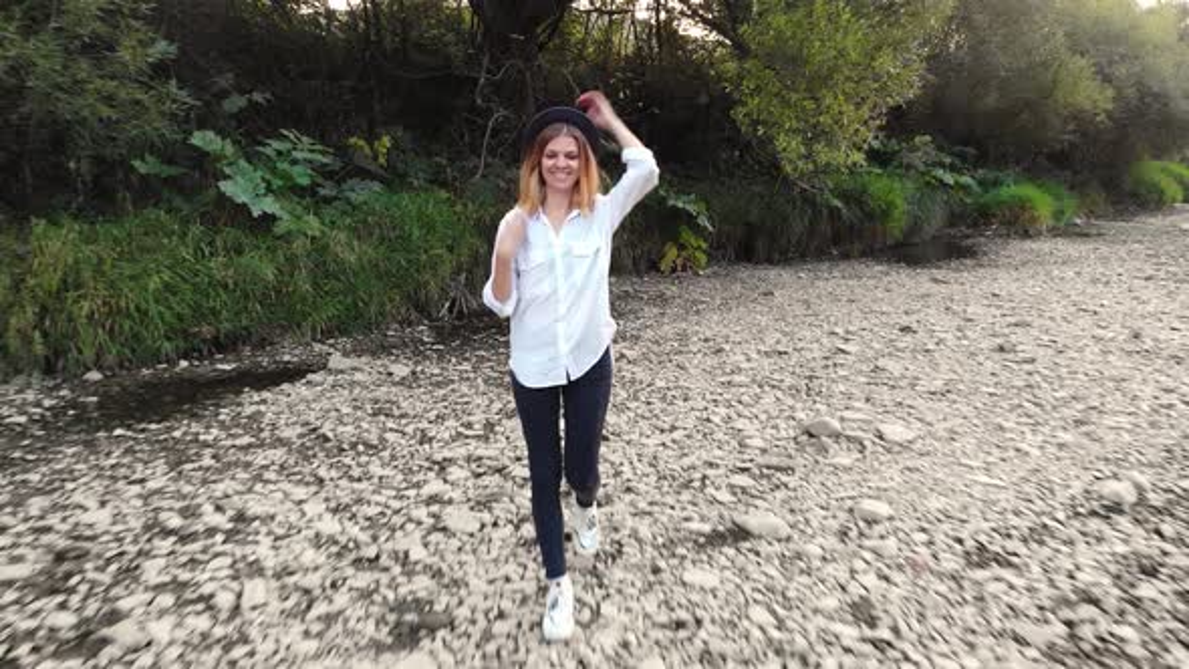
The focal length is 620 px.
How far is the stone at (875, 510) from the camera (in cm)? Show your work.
Opposite edges: (853, 510), (892, 510)
Actual size ≈ 21.5 cm
Size in the image = 892 − 853 = 39 px
Distance = focal length × actual size ÷ size in the image = 620 × 21.5 ÷ 39 = 341.8 cm
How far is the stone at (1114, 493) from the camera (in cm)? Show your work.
Opposite edges: (1094, 491), (1140, 495)
Actual size ≈ 25.7 cm
Size in the image = √((1140 − 1094)² + (495 − 491)²) = 46 px
Distance = focal length × actual size ÷ size in the image = 620 × 25.7 ÷ 46 = 346.4 cm
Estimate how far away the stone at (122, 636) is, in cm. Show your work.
Opposite edges: (99, 633), (149, 633)
Actual size ≈ 20.1 cm
Size in the image = 149 − 99 = 50 px
Distance = focal length × actual size ÷ size in the image = 620 × 20.1 ÷ 50 = 249.2 cm
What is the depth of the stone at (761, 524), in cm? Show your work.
Opposite edges: (733, 521), (788, 526)
Actual size ≈ 29.3 cm
Size in the image = √((788 − 733)² + (526 − 521)²) = 55 px
Distance = focal length × actual size ÷ size in the image = 620 × 29.3 ÷ 55 = 330.3 cm
